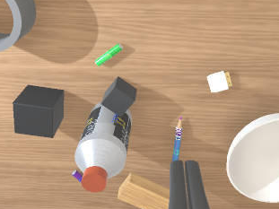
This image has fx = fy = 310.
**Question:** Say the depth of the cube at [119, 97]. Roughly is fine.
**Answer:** 0.43 m.

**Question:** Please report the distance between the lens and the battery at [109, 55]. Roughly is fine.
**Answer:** 0.43 m.

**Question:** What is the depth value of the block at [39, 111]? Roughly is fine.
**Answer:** 0.43 m.

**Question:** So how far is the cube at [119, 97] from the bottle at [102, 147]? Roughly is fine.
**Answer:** 0.08 m.

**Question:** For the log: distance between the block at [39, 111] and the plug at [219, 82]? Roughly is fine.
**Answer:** 0.26 m.

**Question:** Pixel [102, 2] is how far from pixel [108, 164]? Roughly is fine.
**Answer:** 0.21 m.

